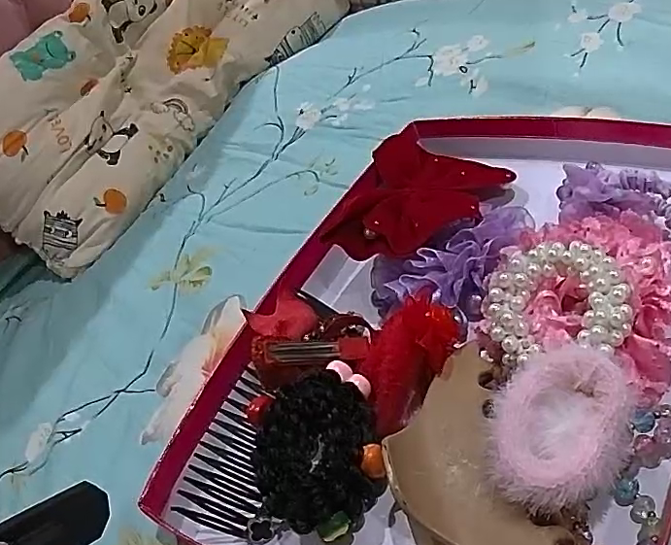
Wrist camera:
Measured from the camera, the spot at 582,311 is 21.1cm away.
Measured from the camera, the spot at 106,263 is 51.1cm away.
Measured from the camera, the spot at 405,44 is 51.1cm away.
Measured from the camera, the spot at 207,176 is 53.7cm away.
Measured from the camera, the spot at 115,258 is 50.8cm away.
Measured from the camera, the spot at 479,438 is 19.4cm away.
